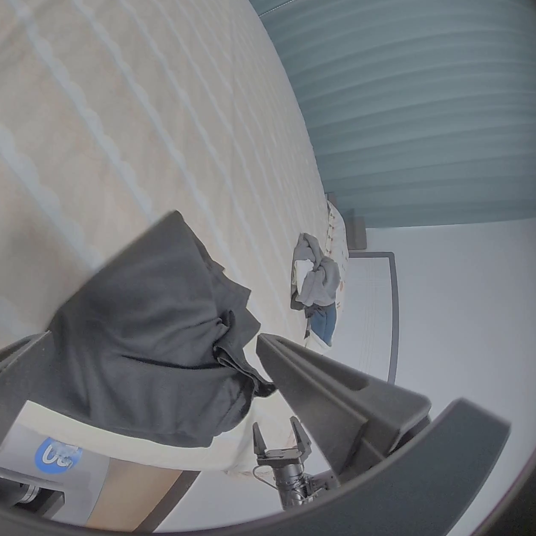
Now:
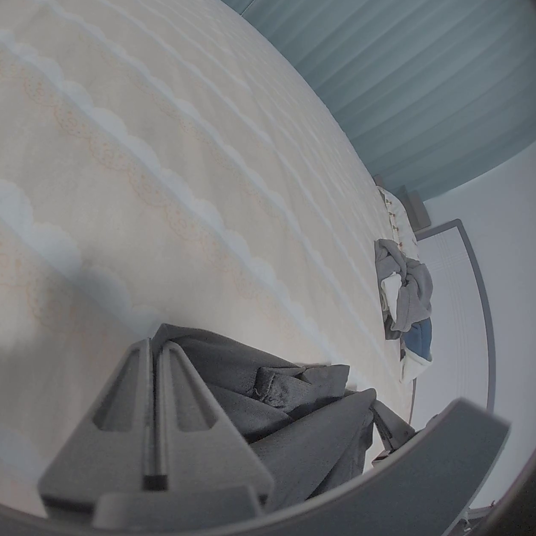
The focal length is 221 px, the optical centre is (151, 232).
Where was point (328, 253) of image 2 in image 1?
[250, 215]
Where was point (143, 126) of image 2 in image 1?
[157, 101]
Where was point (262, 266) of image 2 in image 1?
[201, 197]
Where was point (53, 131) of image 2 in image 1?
[113, 91]
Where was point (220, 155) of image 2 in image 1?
[194, 129]
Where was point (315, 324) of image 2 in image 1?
[228, 249]
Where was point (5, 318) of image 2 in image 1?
[83, 170]
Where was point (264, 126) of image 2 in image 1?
[231, 119]
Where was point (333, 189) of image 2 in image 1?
[273, 179]
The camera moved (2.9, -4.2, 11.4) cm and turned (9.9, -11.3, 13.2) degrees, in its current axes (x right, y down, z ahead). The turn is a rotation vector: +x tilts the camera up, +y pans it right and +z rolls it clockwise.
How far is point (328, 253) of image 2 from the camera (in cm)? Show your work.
In image 1: (250, 215)
Lens distortion: too large to triangulate
Depth ≈ 21.7 cm
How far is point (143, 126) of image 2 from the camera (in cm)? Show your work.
In image 1: (157, 101)
Lens distortion: too large to triangulate
Depth ≈ 13.7 cm
